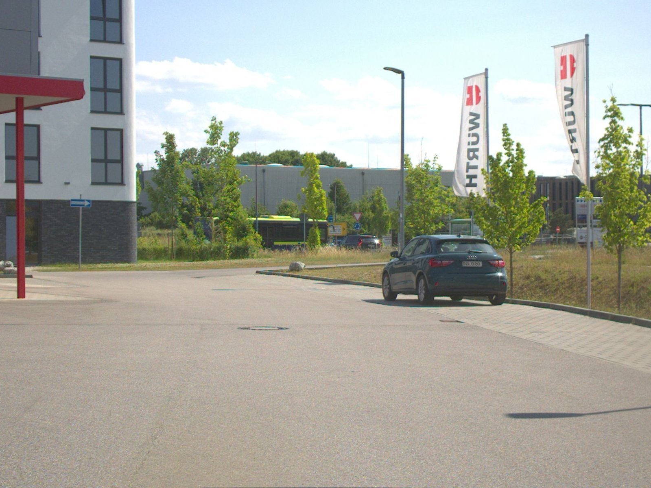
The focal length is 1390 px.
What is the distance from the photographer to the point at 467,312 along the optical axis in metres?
25.1

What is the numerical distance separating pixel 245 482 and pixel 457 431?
8.42 ft

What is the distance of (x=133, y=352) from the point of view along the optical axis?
54.3 feet

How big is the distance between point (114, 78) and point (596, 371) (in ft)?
166

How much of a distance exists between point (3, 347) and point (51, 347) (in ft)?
1.89

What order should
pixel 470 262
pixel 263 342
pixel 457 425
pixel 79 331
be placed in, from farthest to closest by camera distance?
1. pixel 470 262
2. pixel 79 331
3. pixel 263 342
4. pixel 457 425

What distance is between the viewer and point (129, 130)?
208ft

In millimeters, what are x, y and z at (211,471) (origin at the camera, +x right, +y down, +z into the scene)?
(-708, 1410, 8677)

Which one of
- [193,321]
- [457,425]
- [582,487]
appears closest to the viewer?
[582,487]

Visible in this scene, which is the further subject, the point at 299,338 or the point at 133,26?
the point at 133,26

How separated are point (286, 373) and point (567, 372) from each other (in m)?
2.95

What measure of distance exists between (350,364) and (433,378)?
5.39 feet

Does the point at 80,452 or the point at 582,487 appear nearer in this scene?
the point at 582,487

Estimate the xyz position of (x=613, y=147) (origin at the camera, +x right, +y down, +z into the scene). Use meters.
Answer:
(7.07, -2.35, 34.39)

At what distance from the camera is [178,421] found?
10874 millimetres

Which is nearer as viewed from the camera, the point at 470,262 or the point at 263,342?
the point at 263,342

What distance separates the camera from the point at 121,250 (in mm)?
62618

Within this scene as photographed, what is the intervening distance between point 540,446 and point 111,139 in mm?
54438

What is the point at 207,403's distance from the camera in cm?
1211

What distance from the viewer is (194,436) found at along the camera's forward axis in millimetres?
10214

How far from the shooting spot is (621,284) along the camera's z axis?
132ft

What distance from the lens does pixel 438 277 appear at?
90.6 feet

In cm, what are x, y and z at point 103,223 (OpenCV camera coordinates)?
(-993, -90, 6208)
